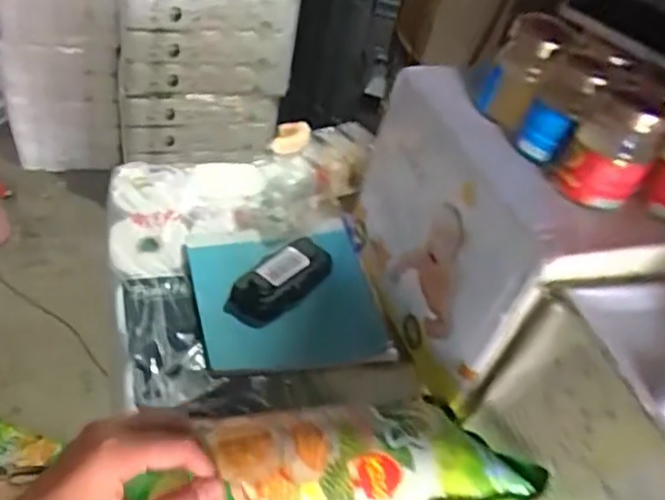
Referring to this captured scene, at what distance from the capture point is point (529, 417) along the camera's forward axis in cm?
45.6

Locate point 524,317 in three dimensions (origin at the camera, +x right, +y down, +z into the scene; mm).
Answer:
(131, 49, 467)

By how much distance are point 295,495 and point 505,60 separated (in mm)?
367

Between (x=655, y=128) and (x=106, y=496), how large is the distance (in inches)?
16.10

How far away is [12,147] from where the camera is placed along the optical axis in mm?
2122

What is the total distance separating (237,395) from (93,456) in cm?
24.3

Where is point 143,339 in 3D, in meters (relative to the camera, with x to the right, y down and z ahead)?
(-0.172, 0.081, 0.558)

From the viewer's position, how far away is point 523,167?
0.530 metres

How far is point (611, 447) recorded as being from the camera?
1.282 ft

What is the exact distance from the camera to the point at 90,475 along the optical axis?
29.0cm

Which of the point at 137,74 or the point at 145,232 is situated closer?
the point at 145,232

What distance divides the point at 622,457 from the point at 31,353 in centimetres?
156.7

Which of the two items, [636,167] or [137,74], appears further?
[137,74]

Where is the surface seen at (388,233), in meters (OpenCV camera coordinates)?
(0.051, -0.013, 0.643)

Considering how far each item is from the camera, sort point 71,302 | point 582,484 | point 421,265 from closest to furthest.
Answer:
point 582,484
point 421,265
point 71,302

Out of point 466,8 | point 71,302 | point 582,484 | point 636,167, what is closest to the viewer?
point 582,484

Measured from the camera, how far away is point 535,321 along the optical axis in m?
0.456

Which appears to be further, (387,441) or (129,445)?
(387,441)

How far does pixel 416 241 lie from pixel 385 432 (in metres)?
0.202

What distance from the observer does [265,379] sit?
0.545 metres

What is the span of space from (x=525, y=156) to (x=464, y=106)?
7.2cm

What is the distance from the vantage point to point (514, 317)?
1.553 ft

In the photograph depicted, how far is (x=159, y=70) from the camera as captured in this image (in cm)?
174.6
